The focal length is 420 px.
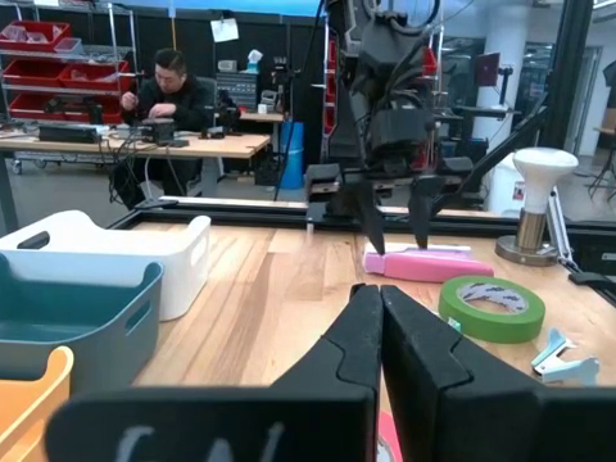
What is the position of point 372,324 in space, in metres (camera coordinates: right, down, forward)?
(0.013, 0.018, 0.080)

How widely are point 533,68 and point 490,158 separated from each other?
3501 mm

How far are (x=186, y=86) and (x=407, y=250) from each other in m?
2.230

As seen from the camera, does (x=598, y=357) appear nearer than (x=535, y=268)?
Yes

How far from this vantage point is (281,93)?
14.685 ft

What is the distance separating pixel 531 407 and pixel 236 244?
2.168 ft

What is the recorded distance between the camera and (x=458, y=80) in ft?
11.982

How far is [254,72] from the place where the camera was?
4.601m

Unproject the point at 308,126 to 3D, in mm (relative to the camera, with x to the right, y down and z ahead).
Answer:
(17, -1111, 4444)

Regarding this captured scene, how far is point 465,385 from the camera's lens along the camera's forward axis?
2.19 inches

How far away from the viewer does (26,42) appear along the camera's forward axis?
399.7 centimetres

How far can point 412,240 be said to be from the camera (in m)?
0.721

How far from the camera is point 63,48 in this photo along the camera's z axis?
4.161 m

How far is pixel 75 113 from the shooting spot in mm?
2562

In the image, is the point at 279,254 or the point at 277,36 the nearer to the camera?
the point at 279,254

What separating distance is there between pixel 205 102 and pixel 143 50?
2.795m

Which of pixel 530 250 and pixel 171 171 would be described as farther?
pixel 171 171

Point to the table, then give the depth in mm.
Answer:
[227, 146], 2166 mm
